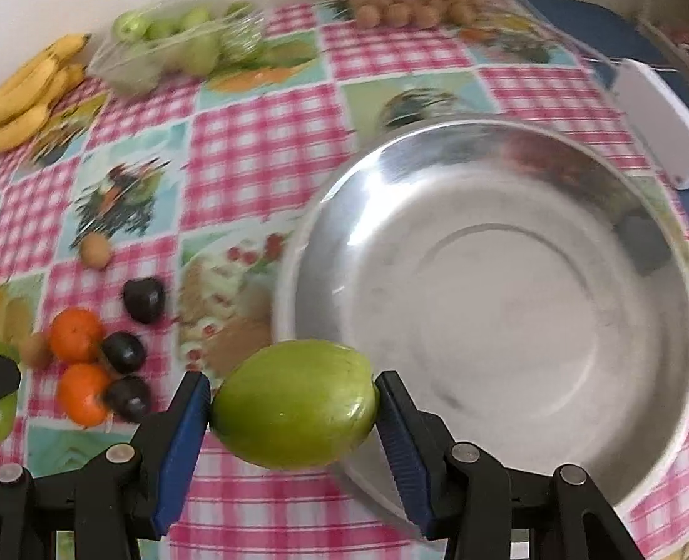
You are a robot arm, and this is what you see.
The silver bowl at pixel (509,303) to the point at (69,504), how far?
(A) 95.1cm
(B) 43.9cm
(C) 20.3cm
C
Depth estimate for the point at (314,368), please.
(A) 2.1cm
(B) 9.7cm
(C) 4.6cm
B
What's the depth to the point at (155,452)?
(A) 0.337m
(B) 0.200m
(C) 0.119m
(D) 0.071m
D
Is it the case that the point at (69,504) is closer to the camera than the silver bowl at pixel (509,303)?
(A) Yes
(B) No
A
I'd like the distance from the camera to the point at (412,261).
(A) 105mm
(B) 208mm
B
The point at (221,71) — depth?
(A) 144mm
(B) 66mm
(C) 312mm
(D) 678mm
C
